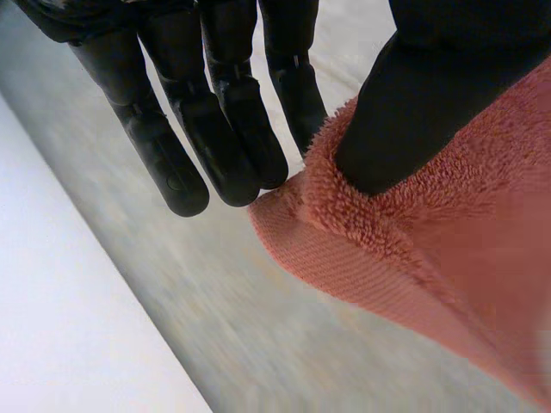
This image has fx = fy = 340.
distance from camera to the spot at (25, 383) (millimeters)? A rough figure will do. Number only.
Answer:
411
What distance is the spot at (188, 330) from the camera at (millimeters)? A rough figure will do. Number only.
Answer:
593
Calculate the distance from the spot at (188, 330) to the spot at (71, 67). I need it in millimeters. A rough figure will do. Number only.
Answer:
755
